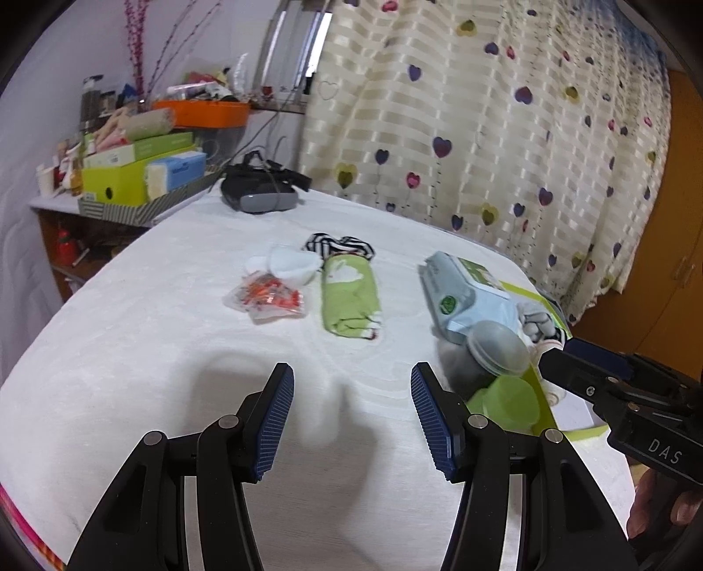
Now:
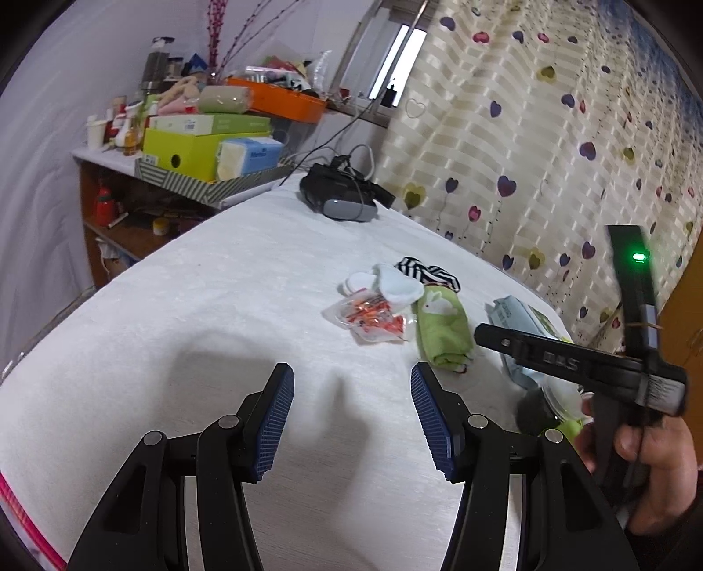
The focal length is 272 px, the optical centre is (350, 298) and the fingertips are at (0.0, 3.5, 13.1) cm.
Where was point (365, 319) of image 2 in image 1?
[258, 299]
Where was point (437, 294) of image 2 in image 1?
[341, 262]
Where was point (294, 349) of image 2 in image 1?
[194, 337]
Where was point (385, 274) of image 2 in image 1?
[276, 253]
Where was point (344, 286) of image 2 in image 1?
[244, 273]
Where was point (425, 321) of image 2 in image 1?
[327, 291]
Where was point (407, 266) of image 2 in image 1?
[314, 242]
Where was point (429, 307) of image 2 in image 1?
[332, 277]
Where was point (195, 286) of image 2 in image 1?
[119, 299]
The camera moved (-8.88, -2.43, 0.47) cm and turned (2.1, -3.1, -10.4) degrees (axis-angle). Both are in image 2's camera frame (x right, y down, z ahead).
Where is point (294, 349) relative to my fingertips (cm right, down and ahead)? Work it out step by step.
In image 1: (194, 337)
Lens distortion: too large to triangulate
Depth by eye ≈ 21.6 cm
Right of the camera ≈ -4.6 cm
Down from the camera ≈ 4.2 cm
From the fingertips = (right, down, depth) − fingertips = (-4.6, 4.2, 21.6) − (0.0, 3.5, 13.1) = (-4.6, 0.7, 8.5) cm
Between the fingers? no
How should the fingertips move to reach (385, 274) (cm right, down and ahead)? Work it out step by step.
In image 1: (276, 253)
Lens distortion: small
With the camera's turn undone = (276, 253) rotated by (-2.1, 3.1, 10.4) degrees = (300, 253)
Disparity in x = 300 − 385 = -85 px
Pixels from centre = 300 − 350 = -50 px
Depth = (focal length × move right − pixels from centre × move ahead) / disparity = (272 × (-8.88) − (-50) × 0.47) / (-85) = (-2415.36 − (-23.5)) / (-85) = -2391.86 / (-85) = 28.1 cm
Right of the camera = (x − centre x) × depth / focal length = (385 − 350) × 28.1 / 272 = 3.6 cm
Down from the camera = (y − centre y) × depth / focal length = (274 − 298) × 28.1 / 272 = -2.5 cm
From the fingertips = (right, down, depth) − fingertips = (3.6, -2.5, 28.1) − (0.0, 3.5, 13.1) = (3.6, -6.0, 15.0) cm
Between the fingers? no
